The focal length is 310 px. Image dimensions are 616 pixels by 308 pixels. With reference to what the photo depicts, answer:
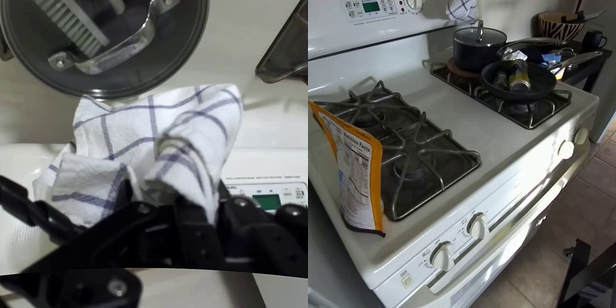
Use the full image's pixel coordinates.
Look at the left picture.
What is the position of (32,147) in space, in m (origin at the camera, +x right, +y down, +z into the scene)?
(-0.154, -0.008, 0.392)

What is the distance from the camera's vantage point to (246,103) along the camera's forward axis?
60.2cm

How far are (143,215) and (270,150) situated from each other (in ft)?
1.443

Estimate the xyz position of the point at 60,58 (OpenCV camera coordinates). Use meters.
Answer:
(-0.079, -0.081, 0.261)

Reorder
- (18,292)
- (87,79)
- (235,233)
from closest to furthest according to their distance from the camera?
(18,292), (235,233), (87,79)

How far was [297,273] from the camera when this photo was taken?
8.1cm

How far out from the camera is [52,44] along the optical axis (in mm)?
280

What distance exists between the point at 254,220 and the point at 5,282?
8.1cm

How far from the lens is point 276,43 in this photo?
19.50 inches

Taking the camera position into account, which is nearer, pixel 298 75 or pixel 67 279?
pixel 67 279

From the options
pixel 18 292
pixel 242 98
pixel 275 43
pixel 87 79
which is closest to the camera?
pixel 18 292

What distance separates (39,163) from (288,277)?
14.21 inches

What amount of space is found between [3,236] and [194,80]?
0.369m

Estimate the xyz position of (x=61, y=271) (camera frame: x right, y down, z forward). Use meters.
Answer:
(-0.026, 0.033, 0.086)

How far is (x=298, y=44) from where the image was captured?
50.5 centimetres

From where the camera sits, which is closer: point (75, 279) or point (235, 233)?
point (75, 279)

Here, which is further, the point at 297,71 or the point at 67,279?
the point at 297,71

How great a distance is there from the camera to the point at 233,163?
19.25 inches

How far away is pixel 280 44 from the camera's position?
0.497 m

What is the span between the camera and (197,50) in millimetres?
479

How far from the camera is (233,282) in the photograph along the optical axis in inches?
3.13

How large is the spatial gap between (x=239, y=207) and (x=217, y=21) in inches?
15.04

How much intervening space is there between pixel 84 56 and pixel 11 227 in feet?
0.723
